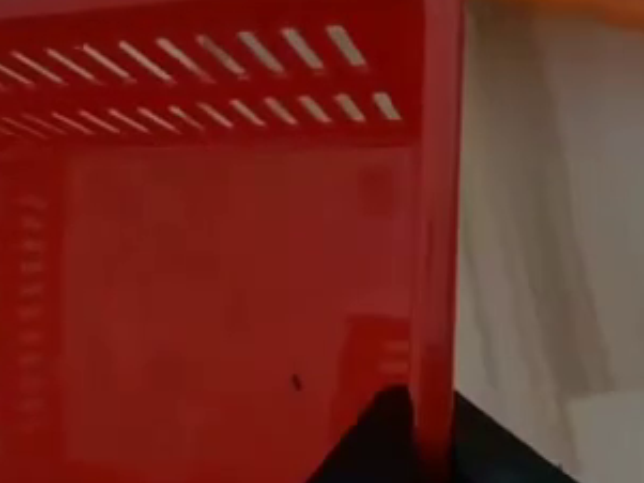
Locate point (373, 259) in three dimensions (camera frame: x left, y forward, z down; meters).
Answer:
(-0.012, 0.162, 0.004)

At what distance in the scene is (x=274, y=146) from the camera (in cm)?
17.3

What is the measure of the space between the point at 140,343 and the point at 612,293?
0.645ft

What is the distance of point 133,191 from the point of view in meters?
0.190

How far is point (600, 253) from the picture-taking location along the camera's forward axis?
11.36 inches

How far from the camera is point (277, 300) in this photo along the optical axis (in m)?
0.172

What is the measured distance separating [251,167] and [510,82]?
0.181 m

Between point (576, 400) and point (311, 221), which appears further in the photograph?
point (576, 400)

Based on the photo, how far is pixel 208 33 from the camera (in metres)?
0.115

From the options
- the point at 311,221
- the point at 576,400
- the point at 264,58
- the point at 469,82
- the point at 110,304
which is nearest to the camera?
the point at 264,58

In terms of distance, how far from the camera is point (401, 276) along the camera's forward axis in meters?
0.160

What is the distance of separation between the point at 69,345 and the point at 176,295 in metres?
0.038

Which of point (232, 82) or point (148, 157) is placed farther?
point (148, 157)

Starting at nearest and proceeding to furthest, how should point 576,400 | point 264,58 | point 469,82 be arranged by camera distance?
point 264,58, point 576,400, point 469,82

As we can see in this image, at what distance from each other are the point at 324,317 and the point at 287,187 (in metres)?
0.033

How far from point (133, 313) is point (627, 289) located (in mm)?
201

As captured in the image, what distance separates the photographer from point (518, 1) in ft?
1.029

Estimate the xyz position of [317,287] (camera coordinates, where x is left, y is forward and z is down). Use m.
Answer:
(0.001, 0.167, 0.011)

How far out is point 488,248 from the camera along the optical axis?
1.034 ft

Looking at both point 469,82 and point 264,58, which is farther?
point 469,82

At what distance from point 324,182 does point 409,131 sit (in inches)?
1.04

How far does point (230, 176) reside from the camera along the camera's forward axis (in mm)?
179

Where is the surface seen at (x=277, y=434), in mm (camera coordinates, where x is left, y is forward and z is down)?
(11, 170, 48)
